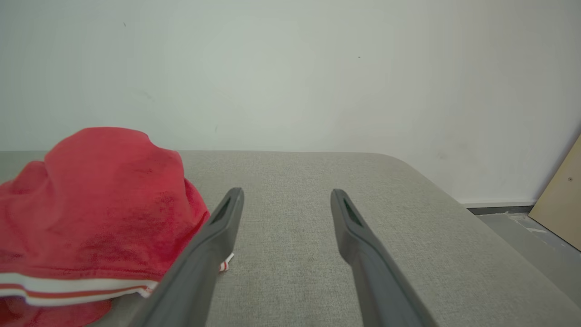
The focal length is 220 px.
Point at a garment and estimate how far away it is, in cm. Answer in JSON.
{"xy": [103, 210], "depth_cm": 14.2}
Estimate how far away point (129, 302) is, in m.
0.173
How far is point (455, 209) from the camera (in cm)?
33.3
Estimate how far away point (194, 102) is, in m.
0.584
